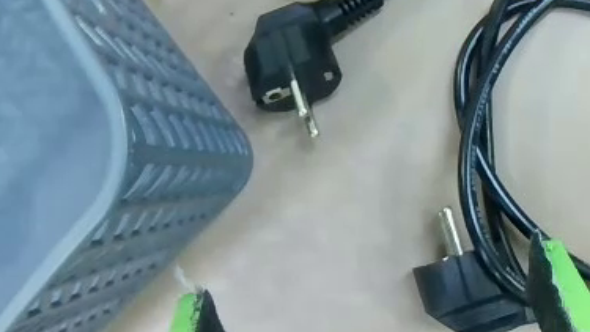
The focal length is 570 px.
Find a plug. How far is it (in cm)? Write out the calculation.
Position in the image: (458, 291)
Edges: (426, 312), (482, 268)
Apparent size = sqrt((482 - 426)**2 + (312 - 268)**2) = 71 px
True size ~ 2.7 cm
Depth = focal length * true size / apparent size = 570 * 2.7 / 71 = 21.7 cm
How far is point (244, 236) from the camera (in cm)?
24.5
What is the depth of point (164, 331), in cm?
24.5
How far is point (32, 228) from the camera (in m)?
0.253
